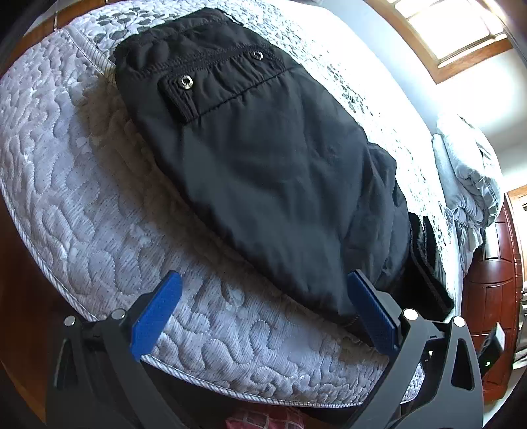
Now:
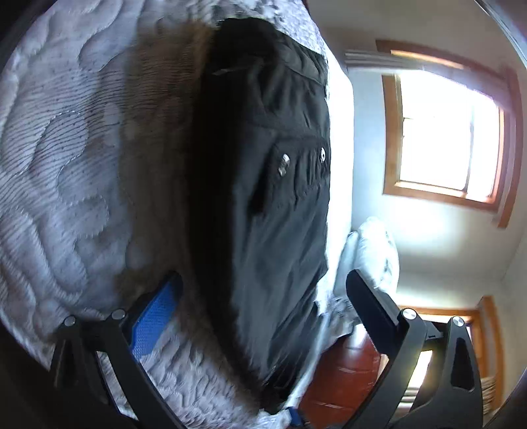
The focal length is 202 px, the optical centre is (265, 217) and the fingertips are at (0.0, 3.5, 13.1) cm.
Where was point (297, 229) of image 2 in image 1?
[273, 118]
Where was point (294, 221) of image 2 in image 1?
[260, 112]
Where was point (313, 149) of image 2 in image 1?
[236, 57]
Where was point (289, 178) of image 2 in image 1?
[206, 85]
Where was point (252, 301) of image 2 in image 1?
[252, 210]
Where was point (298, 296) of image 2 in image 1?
[353, 197]
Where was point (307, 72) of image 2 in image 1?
[186, 27]
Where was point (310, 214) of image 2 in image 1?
[284, 101]
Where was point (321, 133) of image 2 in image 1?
[245, 45]
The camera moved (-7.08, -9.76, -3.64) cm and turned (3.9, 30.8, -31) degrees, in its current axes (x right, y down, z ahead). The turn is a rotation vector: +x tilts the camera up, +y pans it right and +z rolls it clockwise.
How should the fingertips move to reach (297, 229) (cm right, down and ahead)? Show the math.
Same point in image 1: (273, 118)
Lens distortion: small
Corrected for the turn = (273, 118) rotated by (-3.9, -30.8, 31) degrees = (215, 118)
Disparity in y = 118 - 229 = -111 px
Pixels from centre = 118 - 217 = -99 px
Depth = (focal length × move down - pixels from centre × move ahead) / disparity = (202 × (-9.76) - (-99) × (-3.64)) / (-111) = (-1971.52 - 360.36) / (-111) = -2331.88 / (-111) = 21.0 cm
Right of the camera = (x - centre x) × depth / focal length = (297 - 265) × 21.0 / 202 = 3.3 cm
Down from the camera = (y - centre y) × depth / focal length = (229 - 217) × 21.0 / 202 = 1.2 cm
Offset = (right, down, depth) - fingertips = (3.3, 1.2, 21.0) - (0.0, 3.5, 13.1) = (3.3, -2.3, 7.9) cm
Between the fingers? no
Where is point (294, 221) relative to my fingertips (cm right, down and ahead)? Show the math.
Same point in image 1: (260, 112)
Lens distortion: noticeable, but triangulation still works here
Corrected for the turn = (260, 112) rotated by (-3.9, -30.8, 31) degrees = (206, 103)
Disparity in y = 103 - 221 = -118 px
Pixels from centre = 103 - 217 = -114 px
Depth = (focal length × move down - pixels from centre × move ahead) / disparity = (202 × (-9.76) - (-114) × (-3.64)) / (-118) = (-1971.52 - 414.96) / (-118) = -2386.48 / (-118) = 20.2 cm
Right of the camera = (x - centre x) × depth / focal length = (294 - 265) × 20.2 / 202 = 2.9 cm
Down from the camera = (y - centre y) × depth / focal length = (221 - 217) × 20.2 / 202 = 0.4 cm
Offset = (right, down, depth) - fingertips = (2.9, 0.4, 20.2) - (0.0, 3.5, 13.1) = (2.9, -3.1, 7.1) cm
Between the fingers? no
